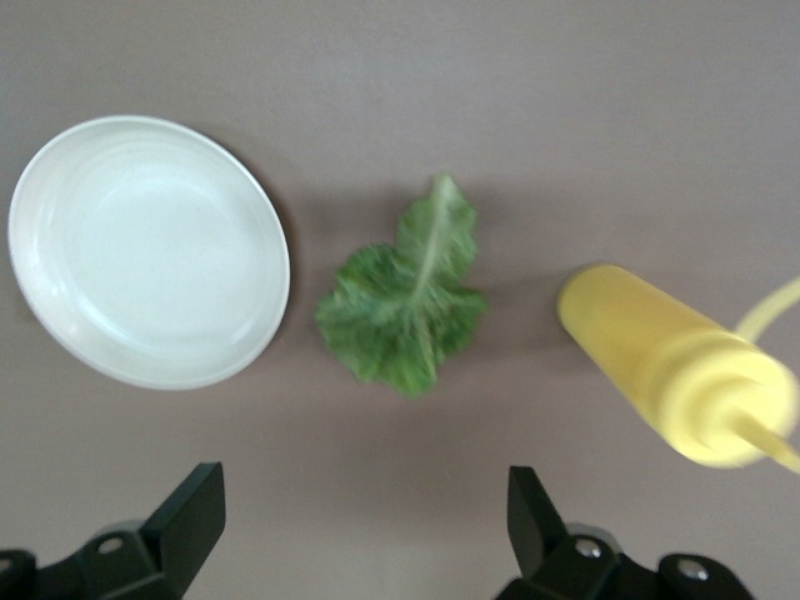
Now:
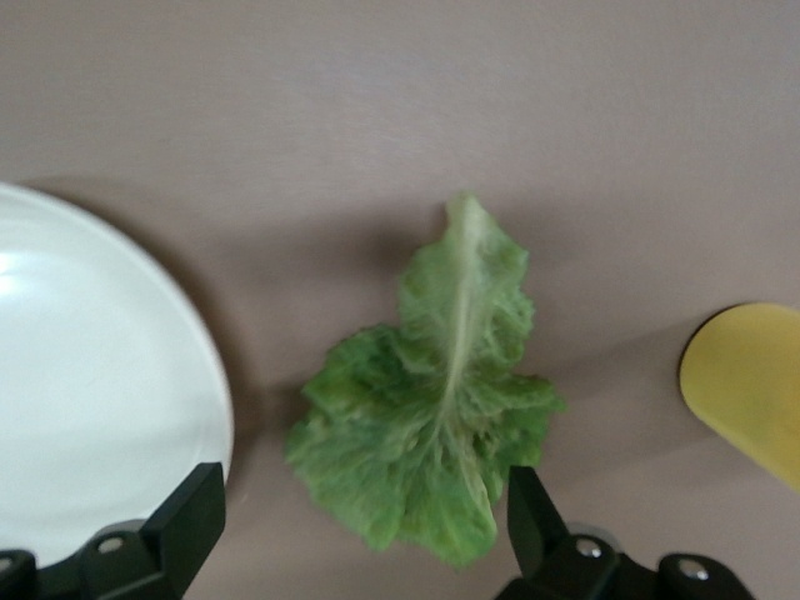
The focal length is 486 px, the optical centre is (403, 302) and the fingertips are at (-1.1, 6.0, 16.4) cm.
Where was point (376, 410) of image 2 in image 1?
[375, 294]
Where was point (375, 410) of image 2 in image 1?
[374, 294]
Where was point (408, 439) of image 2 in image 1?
[391, 314]
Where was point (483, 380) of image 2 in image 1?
[440, 285]
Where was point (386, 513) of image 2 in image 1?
[371, 360]
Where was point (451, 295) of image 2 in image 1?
[428, 230]
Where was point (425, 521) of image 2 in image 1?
[392, 371]
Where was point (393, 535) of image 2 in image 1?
[372, 375]
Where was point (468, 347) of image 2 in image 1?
[434, 263]
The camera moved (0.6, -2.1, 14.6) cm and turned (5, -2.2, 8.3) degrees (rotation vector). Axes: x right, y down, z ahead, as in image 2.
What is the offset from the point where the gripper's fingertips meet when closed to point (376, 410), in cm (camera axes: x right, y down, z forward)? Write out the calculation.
In image 1: (375, 294)
Lens distortion: small
Without the rotation = (375, 294) rotated by (-5, 2.2, -8.3) degrees = (396, 339)
Disparity in y = 339 − 410 = -71 px
Pixels from centre = 339 − 302 = 37 px
Depth = (focal length × move down − pixels from centre × move ahead) / disparity = (486 × (-2.1) − 37 × 14.6) / (-71) = (-1020.6 − 540.2) / (-71) = -1560.8 / (-71) = 22.0 cm
Right of the camera = (x − centre x) × depth / focal length = (376 − 403) × 22.0 / 486 = -1.2 cm
Down from the camera = (y − centre y) × depth / focal length = (410 − 302) × 22.0 / 486 = 4.9 cm
From the fingertips = (right, down, depth) − fingertips = (-1.2, 4.9, 22.0) − (-1.1, 6.0, 16.4) = (-0.1, -1.1, 5.6) cm
Is that point where the fingertips would close? no
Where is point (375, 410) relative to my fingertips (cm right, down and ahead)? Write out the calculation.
In image 1: (374, 294)
Lens distortion: small
Without the rotation = (374, 294) rotated by (-5, 2.2, -8.3) degrees = (395, 339)
Disparity in y = 339 − 410 = -71 px
Pixels from centre = 339 − 302 = 37 px
Depth = (focal length × move down − pixels from centre × move ahead) / disparity = (486 × (-2.1) − 37 × 14.6) / (-71) = (-1020.6 − 540.2) / (-71) = -1560.8 / (-71) = 22.0 cm
Right of the camera = (x − centre x) × depth / focal length = (375 − 403) × 22.0 / 486 = -1.3 cm
Down from the camera = (y − centre y) × depth / focal length = (410 − 302) × 22.0 / 486 = 4.9 cm
From the fingertips = (right, down, depth) − fingertips = (-1.3, 4.9, 22.0) − (-1.1, 6.0, 16.4) = (-0.2, -1.1, 5.6) cm
Is that point where the fingertips would close? no
